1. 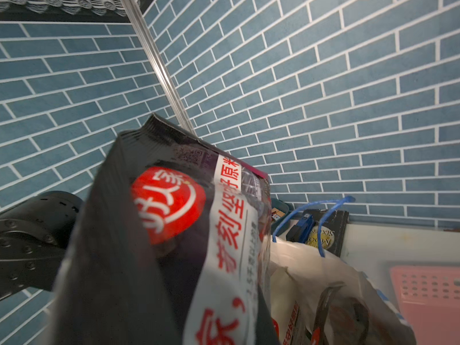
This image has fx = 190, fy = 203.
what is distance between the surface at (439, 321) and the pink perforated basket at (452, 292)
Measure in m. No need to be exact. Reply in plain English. It's about 0.06 metres.
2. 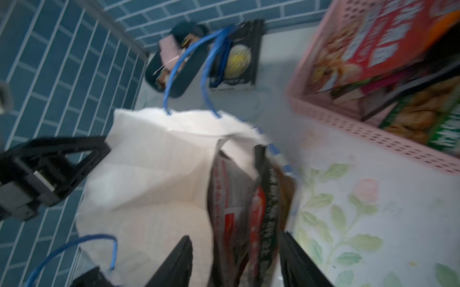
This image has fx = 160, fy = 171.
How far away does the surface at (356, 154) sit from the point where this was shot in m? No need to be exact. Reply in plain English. I'd estimate 0.35 metres.
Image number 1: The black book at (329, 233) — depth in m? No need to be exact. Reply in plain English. Depth: 0.58 metres.
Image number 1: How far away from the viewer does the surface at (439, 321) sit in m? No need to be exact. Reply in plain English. 0.33 metres.
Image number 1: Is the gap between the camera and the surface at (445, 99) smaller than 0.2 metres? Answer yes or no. No.
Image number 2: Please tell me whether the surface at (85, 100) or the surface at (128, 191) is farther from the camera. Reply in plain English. Looks like the surface at (85, 100).
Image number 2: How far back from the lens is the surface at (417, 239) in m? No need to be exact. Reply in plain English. The depth is 0.29 metres.
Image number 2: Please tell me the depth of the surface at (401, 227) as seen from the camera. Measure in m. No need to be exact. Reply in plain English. I'd estimate 0.30 metres.
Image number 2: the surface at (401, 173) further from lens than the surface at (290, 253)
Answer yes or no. Yes.
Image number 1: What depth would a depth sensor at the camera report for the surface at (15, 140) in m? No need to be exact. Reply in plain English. Approximately 0.50 metres.
